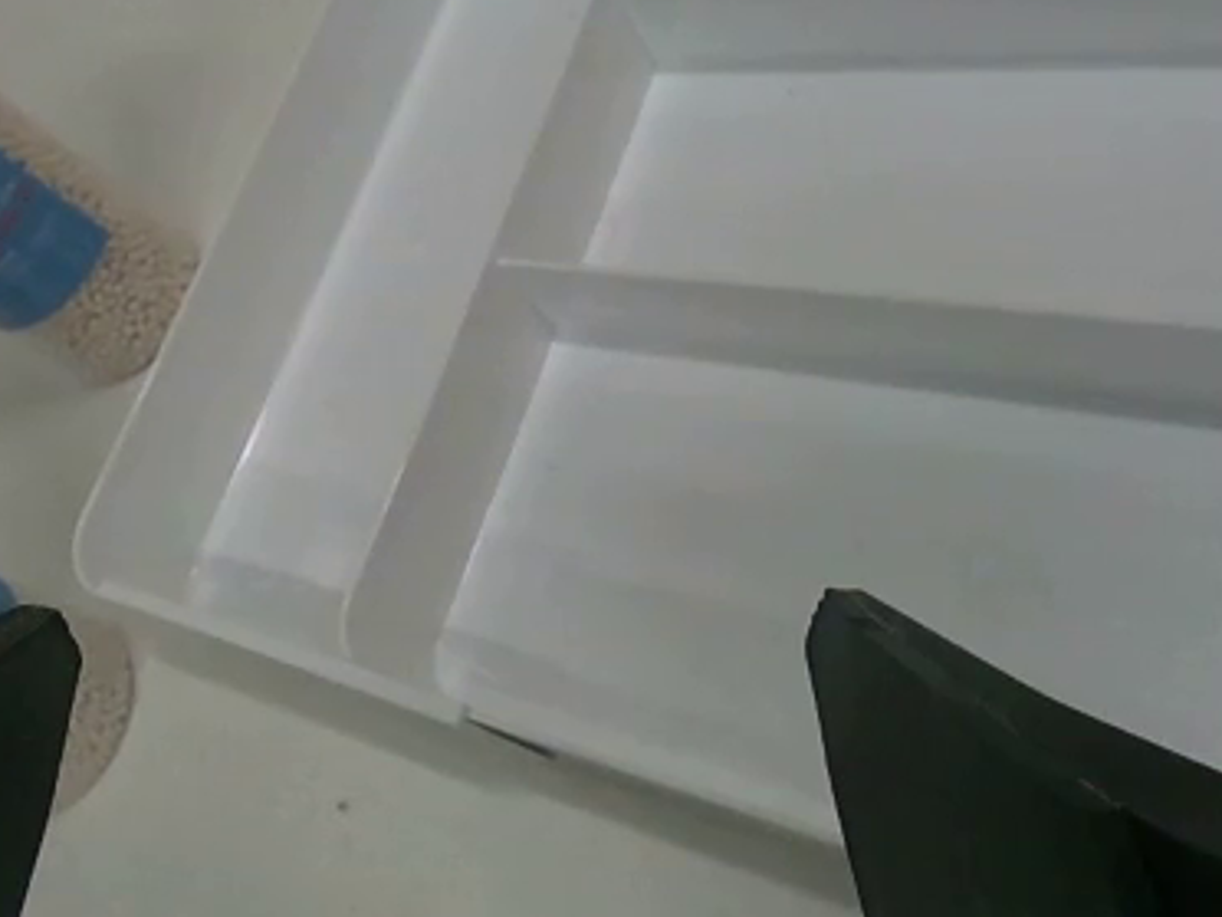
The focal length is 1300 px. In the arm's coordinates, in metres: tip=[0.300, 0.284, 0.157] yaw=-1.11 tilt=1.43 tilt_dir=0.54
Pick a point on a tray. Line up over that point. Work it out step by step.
Tray: at (918, 152)
Where the gripper would land: (768, 830)
Offset right in the image ≈ 0.049 m
Offset up in the image ≈ 0.152 m
Image right, in the arm's axes = (cos(yaw), sin(yaw)) = (cos(-1.11), sin(-1.11)) = (0.445, -0.896)
Image up, in the arm's axes = (-sin(yaw), cos(yaw)) = (0.896, 0.445)
Move = offset right × image right + offset up × image up = 0.049 × (0.445, -0.896) + 0.152 × (0.896, 0.445) = (0.158, 0.024) m
New position = tip + move = (0.300, 0.284) + (0.158, 0.024) = (0.458, 0.308) m
Distance to move = √(0.158² + 0.024²) = 0.160 m
Lined up to begin with (within 0.02 m)? 0.160 ≥ 0.02, so no
